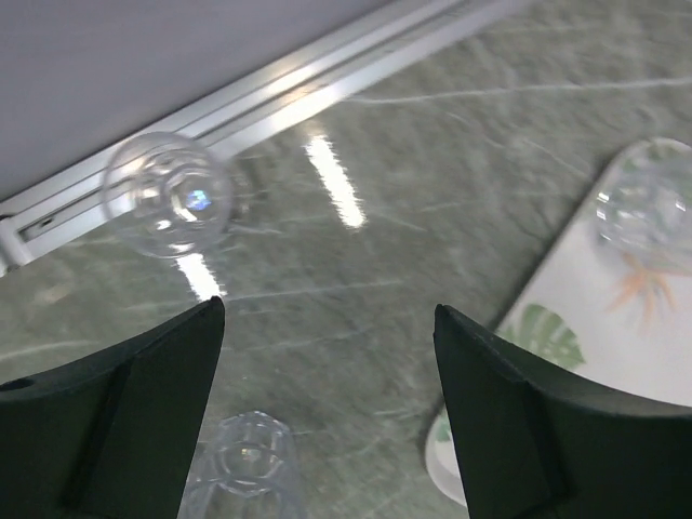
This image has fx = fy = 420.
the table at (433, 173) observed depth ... 30 centimetres.
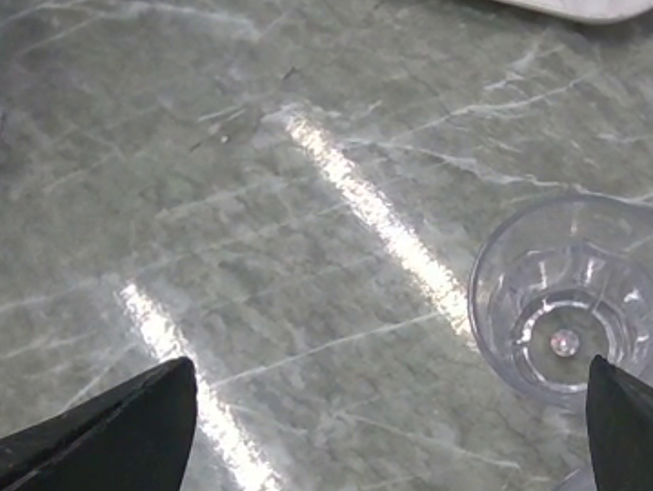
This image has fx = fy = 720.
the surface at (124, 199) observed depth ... 43 centimetres.
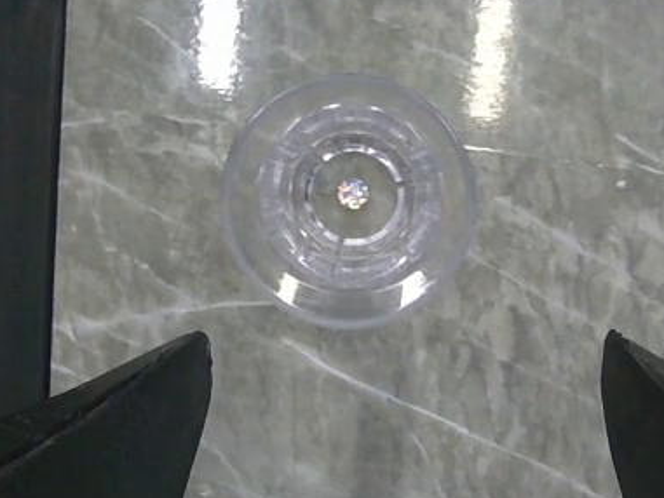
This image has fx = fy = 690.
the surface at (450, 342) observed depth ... 32 centimetres.
